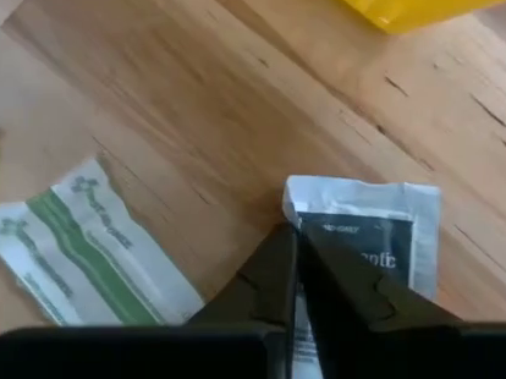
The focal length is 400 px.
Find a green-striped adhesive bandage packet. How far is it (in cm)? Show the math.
Pixel: (82, 256)
Endpoints: (38, 301), (138, 225)
Apparent span = √((138 - 38)² + (301 - 225)²) = 126 px
Physical span ≈ 2.6 cm
Distance from the camera = focal length × physical span / apparent span = 400 × 2.6 / 126 = 8.3 cm
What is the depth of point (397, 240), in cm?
8.9
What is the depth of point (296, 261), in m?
0.08
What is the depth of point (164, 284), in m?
0.09
